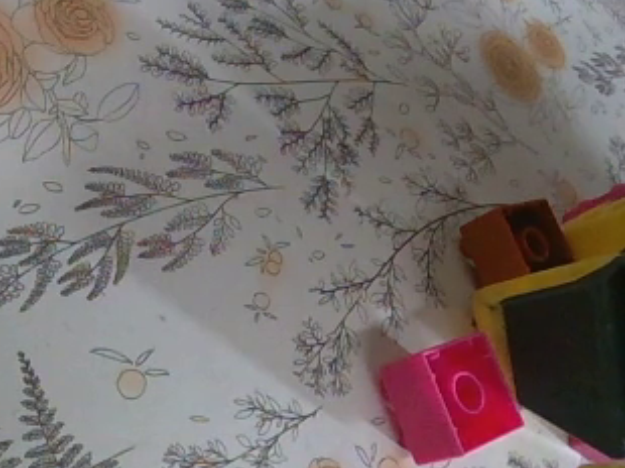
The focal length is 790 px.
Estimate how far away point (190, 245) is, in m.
0.234
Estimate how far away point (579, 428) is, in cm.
23.7
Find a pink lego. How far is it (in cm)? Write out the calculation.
Pixel: (446, 394)
Opposite edges: (395, 421), (503, 377)
Span in pixels = sqrt((503 - 395)^2 + (421 - 377)^2) = 117 px
Actual span: about 3.7 cm
Depth = focal length * actual span / span in pixels = 790 * 3.7 / 117 = 25.0 cm
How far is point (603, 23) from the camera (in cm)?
43.7
